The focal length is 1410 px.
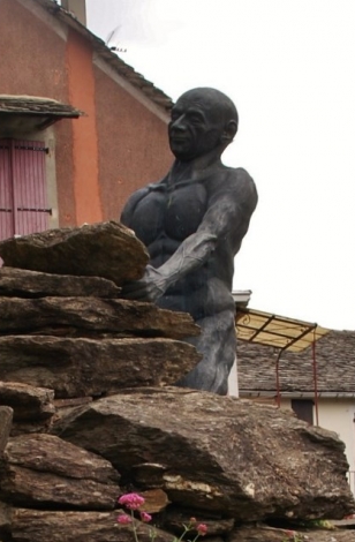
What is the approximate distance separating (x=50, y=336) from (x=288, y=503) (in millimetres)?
1252

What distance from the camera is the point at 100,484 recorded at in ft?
18.4

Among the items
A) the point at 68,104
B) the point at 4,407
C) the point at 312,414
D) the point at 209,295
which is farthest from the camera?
the point at 312,414

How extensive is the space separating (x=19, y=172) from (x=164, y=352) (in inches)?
634

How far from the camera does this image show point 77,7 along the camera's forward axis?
24530 millimetres

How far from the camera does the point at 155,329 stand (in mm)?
6513

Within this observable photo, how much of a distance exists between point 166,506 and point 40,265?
138 cm

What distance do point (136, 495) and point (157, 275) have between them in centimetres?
151

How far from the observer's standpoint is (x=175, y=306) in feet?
23.5

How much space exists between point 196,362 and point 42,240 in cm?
91

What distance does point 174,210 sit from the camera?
286 inches

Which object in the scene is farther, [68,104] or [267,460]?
[68,104]

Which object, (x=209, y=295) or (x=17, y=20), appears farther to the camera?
(x=17, y=20)

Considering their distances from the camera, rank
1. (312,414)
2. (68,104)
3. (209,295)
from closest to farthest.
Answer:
(209,295) → (68,104) → (312,414)

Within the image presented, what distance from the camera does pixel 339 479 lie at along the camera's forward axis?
20.3ft

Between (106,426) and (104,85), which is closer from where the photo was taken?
(106,426)

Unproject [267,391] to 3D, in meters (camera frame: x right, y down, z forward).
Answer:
(1.94, 2.59, 30.38)

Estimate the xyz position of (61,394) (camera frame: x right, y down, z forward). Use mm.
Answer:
(-507, 542, 6133)

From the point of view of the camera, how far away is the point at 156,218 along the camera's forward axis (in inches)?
289

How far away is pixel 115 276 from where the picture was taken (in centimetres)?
646

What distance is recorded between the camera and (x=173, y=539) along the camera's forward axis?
18.0 ft

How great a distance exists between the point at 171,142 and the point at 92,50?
15993 millimetres

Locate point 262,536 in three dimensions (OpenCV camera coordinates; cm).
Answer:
(34, 107, 568)
